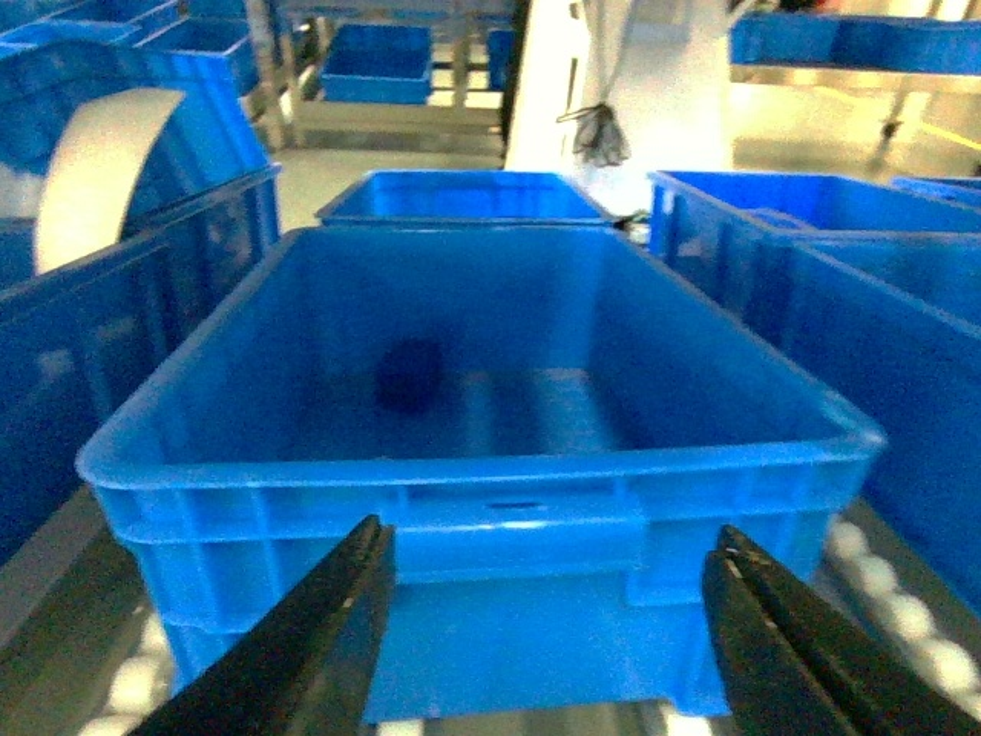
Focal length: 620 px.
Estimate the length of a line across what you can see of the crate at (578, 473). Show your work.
True size ≈ 30.5 cm
Opposite edges: (80, 473), (865, 473)
Apparent size = 865 - 80 = 785 px
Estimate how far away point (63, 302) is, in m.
0.441
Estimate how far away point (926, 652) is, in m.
0.372
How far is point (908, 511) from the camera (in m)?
0.443
